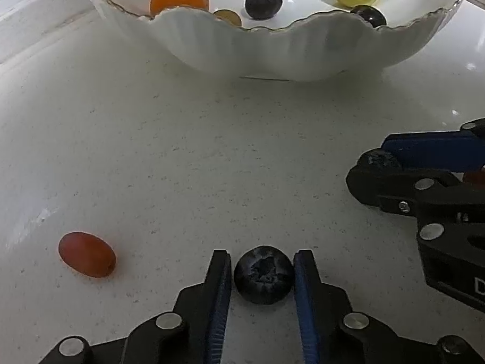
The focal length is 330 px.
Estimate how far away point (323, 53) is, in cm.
14.1
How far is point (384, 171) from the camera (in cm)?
12.9
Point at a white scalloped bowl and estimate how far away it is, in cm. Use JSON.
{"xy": [311, 40], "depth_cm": 12.9}
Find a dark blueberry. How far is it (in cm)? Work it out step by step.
Position in the image: (263, 274)
Opposite edges: (243, 296), (285, 254)
Apparent size = sqrt((285 - 243)**2 + (296 - 254)**2) = 59 px
Physical size ~ 2.2 cm
Depth = focal length * physical size / apparent size = 330 * 2.2 / 59 = 12.3 cm
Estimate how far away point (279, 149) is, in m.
0.167
